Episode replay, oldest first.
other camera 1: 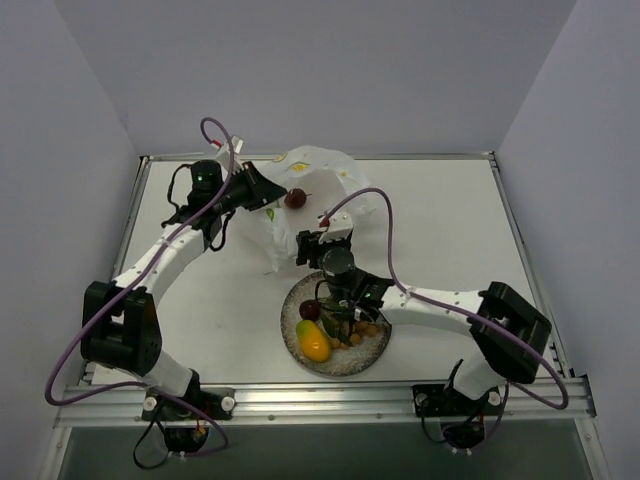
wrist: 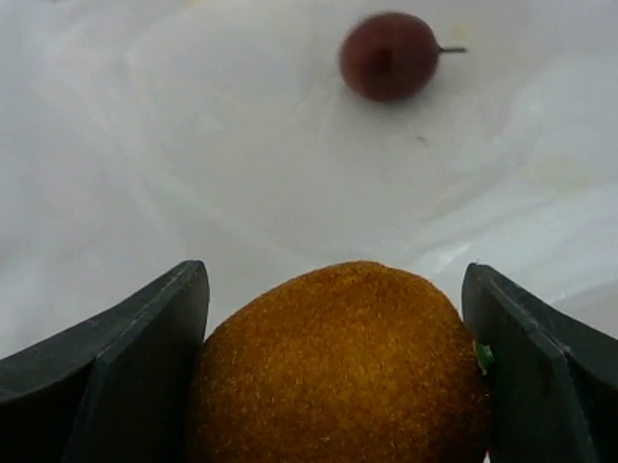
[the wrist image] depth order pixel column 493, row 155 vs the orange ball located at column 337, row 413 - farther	Pixel column 493, row 155.
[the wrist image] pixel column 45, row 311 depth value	15 in.
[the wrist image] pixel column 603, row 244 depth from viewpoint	13 in.
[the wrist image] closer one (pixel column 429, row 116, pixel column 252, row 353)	Pixel column 252, row 353.
